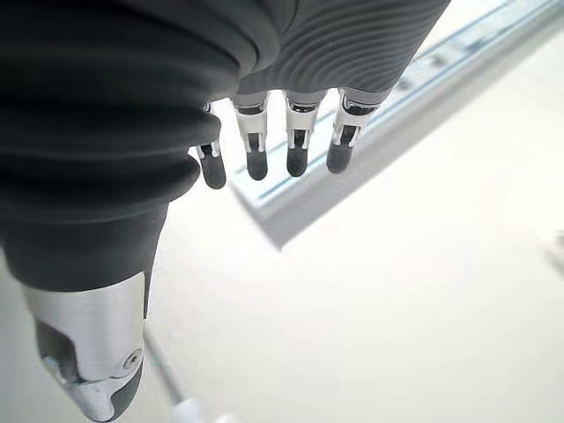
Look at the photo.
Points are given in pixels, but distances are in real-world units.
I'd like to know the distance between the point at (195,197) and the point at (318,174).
31.1 centimetres
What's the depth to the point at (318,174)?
67.8 centimetres
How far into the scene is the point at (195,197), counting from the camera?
65.7 centimetres
